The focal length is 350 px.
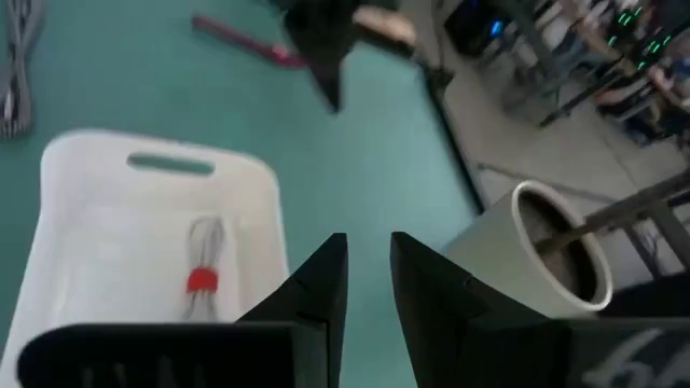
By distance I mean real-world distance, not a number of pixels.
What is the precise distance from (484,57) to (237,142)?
3446mm

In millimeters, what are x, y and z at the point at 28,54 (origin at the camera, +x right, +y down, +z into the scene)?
(-263, -115, 289)

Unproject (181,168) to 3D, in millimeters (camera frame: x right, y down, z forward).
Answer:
(-124, -18, 268)

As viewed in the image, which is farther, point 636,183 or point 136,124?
point 636,183

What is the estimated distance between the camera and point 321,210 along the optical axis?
1.212 feet

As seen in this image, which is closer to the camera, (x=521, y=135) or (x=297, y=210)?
(x=297, y=210)

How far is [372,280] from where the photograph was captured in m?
0.360

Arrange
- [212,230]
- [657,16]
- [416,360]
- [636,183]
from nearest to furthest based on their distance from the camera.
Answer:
[416,360], [212,230], [657,16], [636,183]

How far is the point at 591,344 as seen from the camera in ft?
0.118

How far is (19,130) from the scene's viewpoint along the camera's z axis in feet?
0.842

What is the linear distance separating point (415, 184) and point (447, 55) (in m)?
2.760

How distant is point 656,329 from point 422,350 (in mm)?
51

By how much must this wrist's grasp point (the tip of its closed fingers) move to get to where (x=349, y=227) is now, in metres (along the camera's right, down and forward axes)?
(-0.004, 0.020, 0.269)

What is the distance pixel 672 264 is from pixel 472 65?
6.881 feet

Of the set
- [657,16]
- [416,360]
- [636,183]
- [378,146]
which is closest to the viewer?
[416,360]

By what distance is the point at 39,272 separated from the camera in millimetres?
184

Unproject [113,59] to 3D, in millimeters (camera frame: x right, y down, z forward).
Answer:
(-217, -125, 327)

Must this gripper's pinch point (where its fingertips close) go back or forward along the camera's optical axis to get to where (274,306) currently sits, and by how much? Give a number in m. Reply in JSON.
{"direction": "back", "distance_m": 0.047}

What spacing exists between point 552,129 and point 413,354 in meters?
3.765

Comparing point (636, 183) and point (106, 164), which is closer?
point (106, 164)

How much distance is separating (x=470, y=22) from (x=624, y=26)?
3.564 feet

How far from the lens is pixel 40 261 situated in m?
0.186

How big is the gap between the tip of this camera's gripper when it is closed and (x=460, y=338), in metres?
0.051

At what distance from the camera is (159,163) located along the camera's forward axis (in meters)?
0.258

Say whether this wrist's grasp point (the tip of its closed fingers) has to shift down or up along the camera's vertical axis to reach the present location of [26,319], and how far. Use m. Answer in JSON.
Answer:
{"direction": "down", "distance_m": 0.045}

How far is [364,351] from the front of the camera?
319mm

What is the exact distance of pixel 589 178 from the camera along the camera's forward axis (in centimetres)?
312.7
